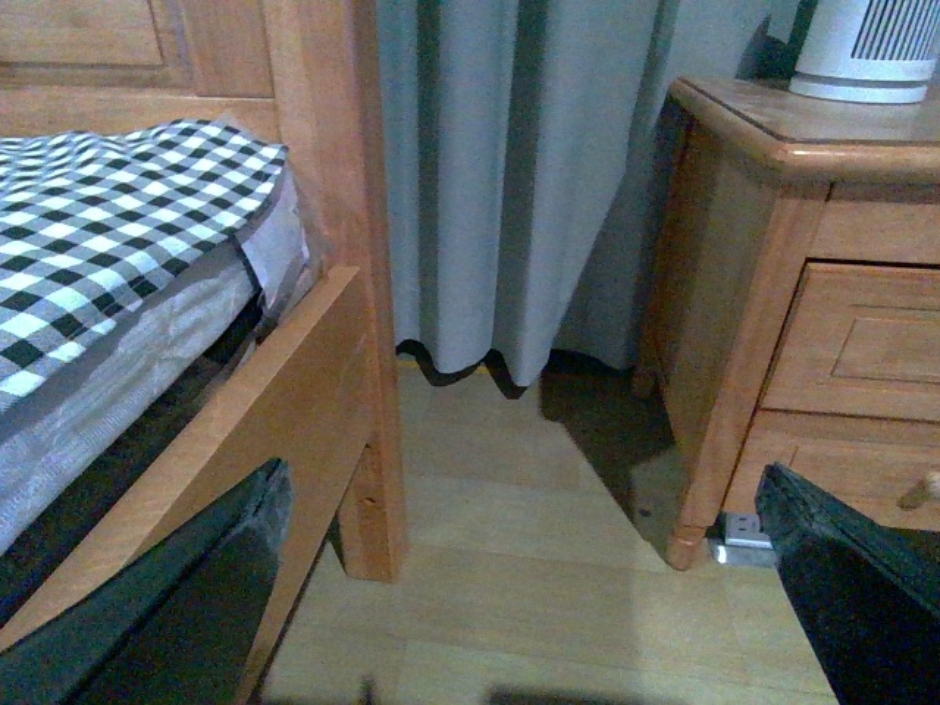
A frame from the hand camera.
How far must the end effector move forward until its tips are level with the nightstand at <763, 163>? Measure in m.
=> About 0.373 m
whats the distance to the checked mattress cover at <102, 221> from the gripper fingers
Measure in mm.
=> About 277 mm
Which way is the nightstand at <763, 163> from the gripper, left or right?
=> Right
